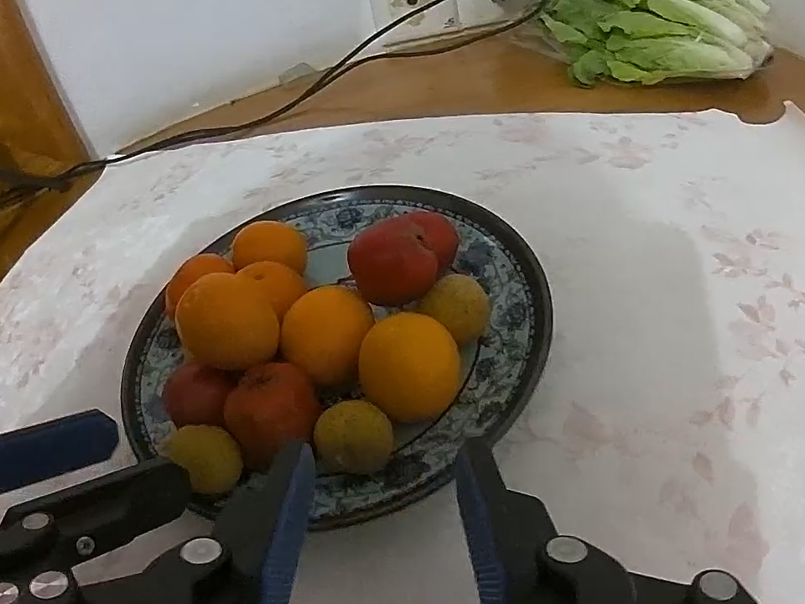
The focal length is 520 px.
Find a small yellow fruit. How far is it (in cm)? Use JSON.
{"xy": [355, 439], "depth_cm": 15.2}
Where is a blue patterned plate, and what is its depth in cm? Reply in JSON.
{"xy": [501, 367], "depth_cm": 17.6}
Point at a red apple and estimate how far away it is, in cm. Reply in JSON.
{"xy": [198, 391], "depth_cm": 16.8}
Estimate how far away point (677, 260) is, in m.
0.204
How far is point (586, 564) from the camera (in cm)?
7.2
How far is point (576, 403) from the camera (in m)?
0.169
